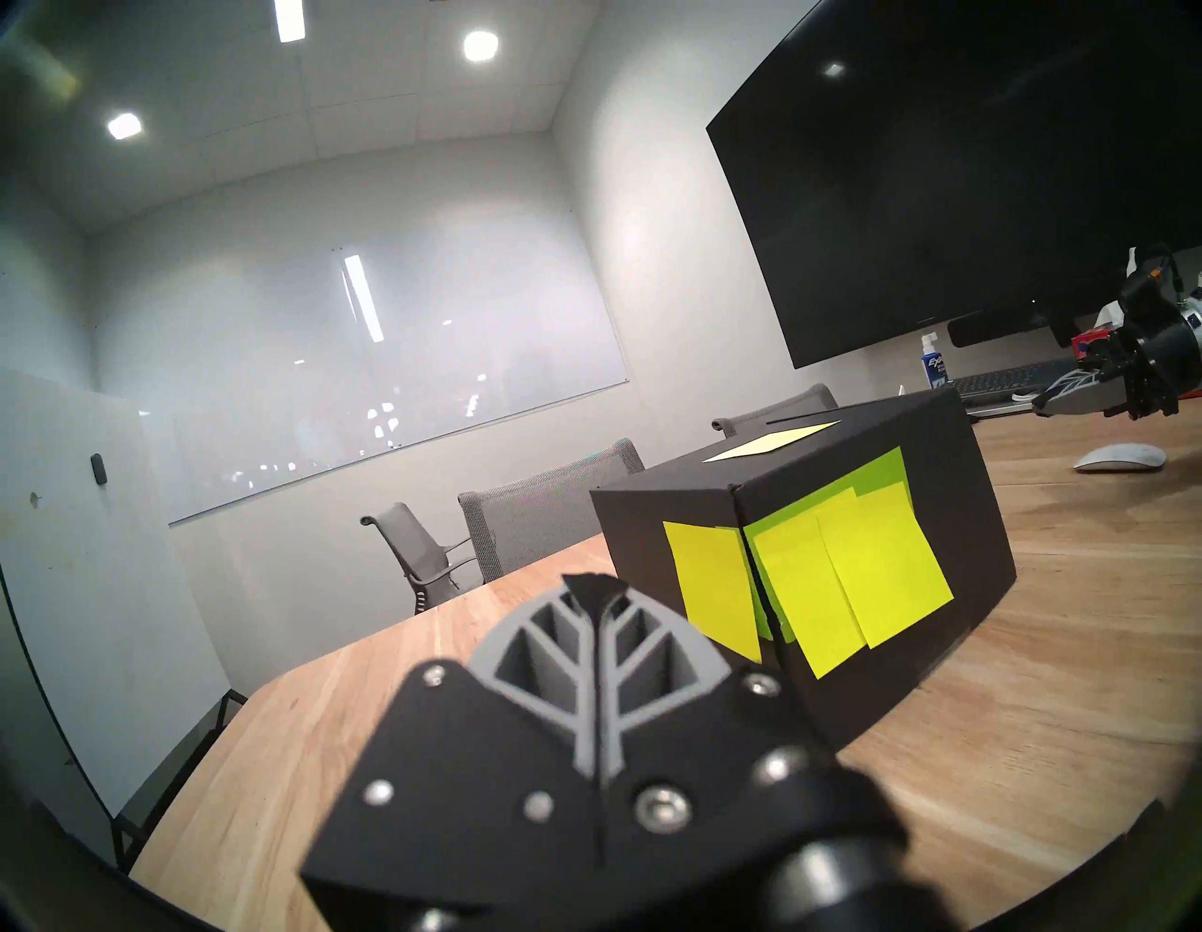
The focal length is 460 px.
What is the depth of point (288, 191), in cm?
230.4
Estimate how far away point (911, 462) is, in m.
0.268
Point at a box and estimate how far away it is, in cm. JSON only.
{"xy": [903, 448], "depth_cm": 26.8}
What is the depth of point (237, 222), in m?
2.204
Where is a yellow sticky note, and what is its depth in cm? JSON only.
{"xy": [711, 561], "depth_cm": 26.0}
